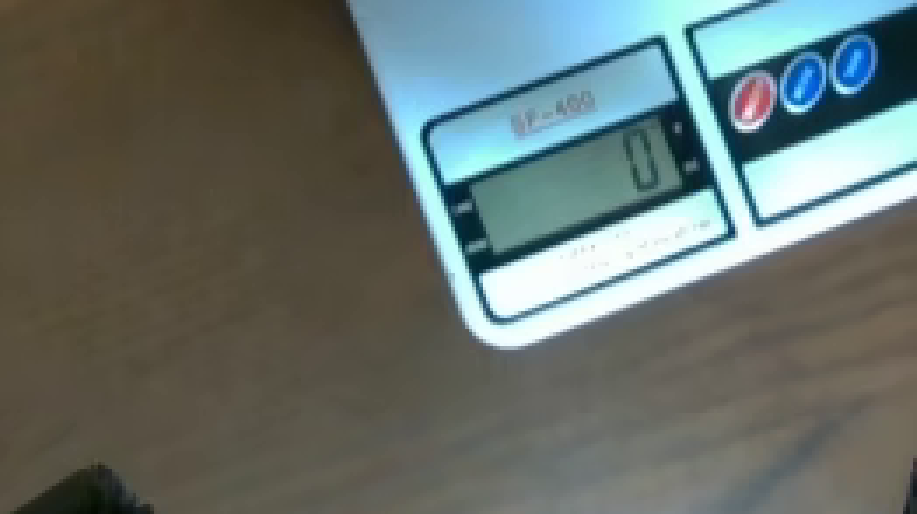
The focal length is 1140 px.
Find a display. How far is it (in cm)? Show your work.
Position in the image: (589, 180)
Edges: (484, 219), (671, 150)
Apparent size = √((671 - 484)² + (219 - 150)²) = 199 px
Physical size ≈ 5.1 cm
Distance from the camera = focal length × physical size / apparent size = 1140 × 5.1 / 199 = 29.2 cm
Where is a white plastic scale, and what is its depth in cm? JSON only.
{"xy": [677, 61], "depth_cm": 29.5}
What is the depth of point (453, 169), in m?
0.290
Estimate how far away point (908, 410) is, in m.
0.302
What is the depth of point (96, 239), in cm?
30.6
